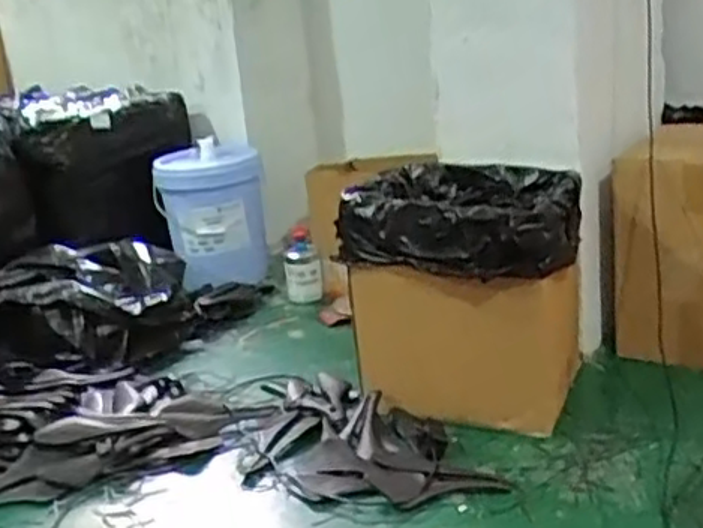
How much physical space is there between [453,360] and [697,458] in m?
0.424

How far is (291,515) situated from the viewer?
1315 mm

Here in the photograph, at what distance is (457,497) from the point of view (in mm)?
1318

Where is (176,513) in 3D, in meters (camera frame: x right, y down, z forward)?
(-0.284, 0.405, 1.352)

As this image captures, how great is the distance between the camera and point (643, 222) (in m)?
1.555

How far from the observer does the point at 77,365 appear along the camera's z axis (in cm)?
184.6

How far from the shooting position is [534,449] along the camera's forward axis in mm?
1412

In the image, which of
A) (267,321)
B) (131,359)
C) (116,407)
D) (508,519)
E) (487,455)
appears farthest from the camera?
(267,321)

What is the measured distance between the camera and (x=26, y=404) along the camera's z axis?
4.940 feet

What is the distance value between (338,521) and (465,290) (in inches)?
17.04

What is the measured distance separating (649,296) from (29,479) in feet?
3.821

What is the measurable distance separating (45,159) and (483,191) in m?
1.223

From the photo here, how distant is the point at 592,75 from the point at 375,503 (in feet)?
2.959

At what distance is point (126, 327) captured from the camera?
1.893 meters

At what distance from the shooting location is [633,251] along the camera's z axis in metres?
1.571

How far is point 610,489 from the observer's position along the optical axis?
129.6 cm

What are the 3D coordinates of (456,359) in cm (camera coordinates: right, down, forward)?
(18.5, 16.8, 146.4)

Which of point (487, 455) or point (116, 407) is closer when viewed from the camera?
point (487, 455)

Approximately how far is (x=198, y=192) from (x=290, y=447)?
0.905 metres

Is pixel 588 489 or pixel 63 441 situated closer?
pixel 588 489

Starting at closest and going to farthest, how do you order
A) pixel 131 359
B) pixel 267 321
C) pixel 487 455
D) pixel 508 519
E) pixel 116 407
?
pixel 508 519 < pixel 487 455 < pixel 116 407 < pixel 131 359 < pixel 267 321

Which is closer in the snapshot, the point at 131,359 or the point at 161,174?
the point at 131,359

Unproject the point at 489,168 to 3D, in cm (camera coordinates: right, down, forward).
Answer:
(27.3, -18.8, 164.1)
